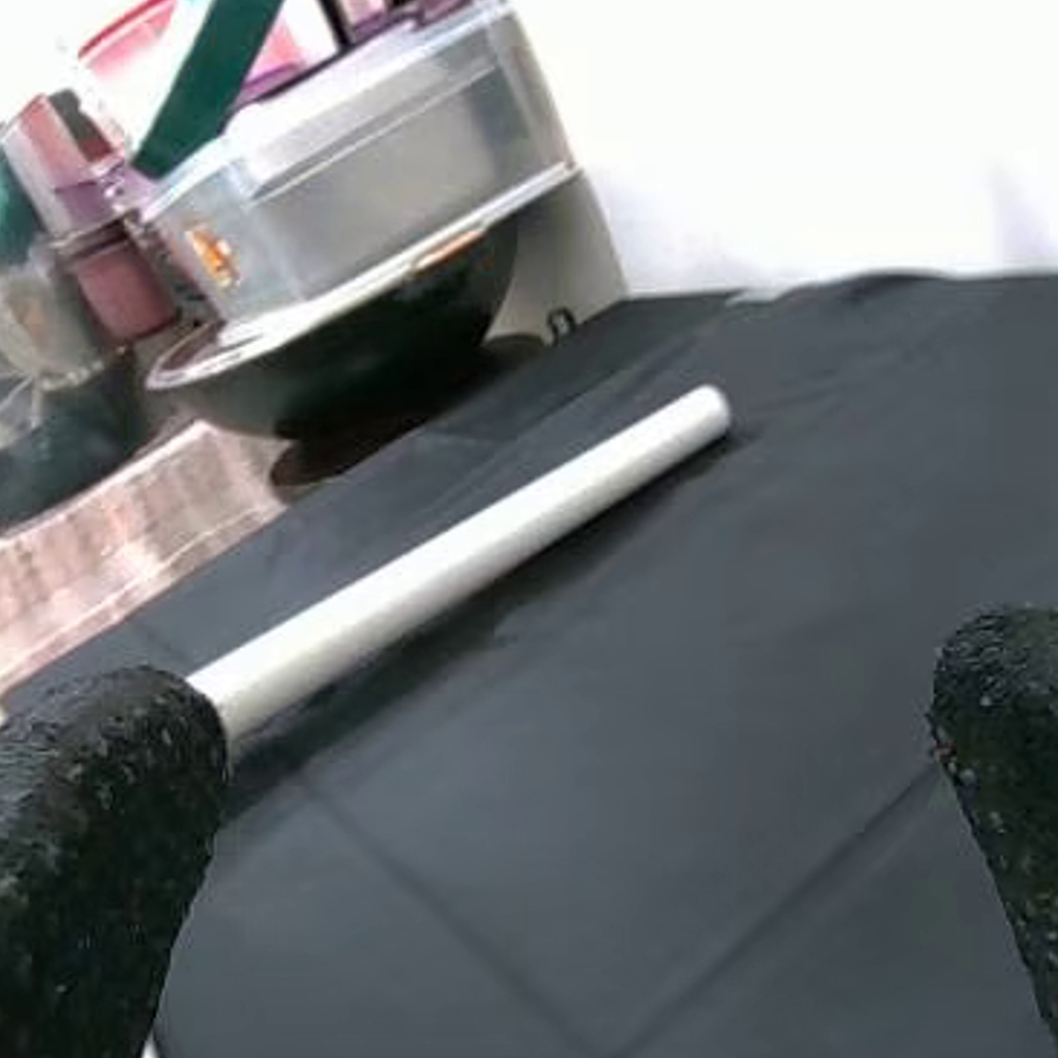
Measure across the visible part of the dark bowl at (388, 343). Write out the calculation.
Real size ~ 28.0 cm
Endpoints: (202, 416), (500, 300)
Size in the image = sqrt((500 - 202)**2 + (416 - 300)**2) = 320 px
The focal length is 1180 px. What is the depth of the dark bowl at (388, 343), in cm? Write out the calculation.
Distance from the camera = focal length * real size / size in the image = 1180 * 28.0 / 320 = 103.2 cm
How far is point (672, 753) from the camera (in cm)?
40.6
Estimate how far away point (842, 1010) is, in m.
0.286
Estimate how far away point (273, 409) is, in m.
1.007
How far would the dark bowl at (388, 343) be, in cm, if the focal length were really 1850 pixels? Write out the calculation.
Distance from the camera = focal length * real size / size in the image = 1850 * 28.0 / 320 = 161.9 cm
